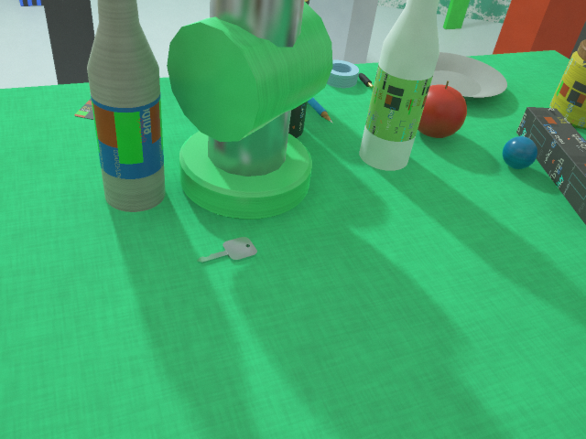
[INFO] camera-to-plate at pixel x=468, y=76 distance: 87 cm
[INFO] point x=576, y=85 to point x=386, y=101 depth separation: 16 cm
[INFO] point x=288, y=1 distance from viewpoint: 45 cm
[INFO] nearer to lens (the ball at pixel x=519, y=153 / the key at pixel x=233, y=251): The key
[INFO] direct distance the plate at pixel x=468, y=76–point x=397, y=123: 33 cm
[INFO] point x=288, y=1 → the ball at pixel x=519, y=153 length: 36 cm
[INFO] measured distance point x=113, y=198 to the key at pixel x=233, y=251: 13 cm
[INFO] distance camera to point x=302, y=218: 56 cm
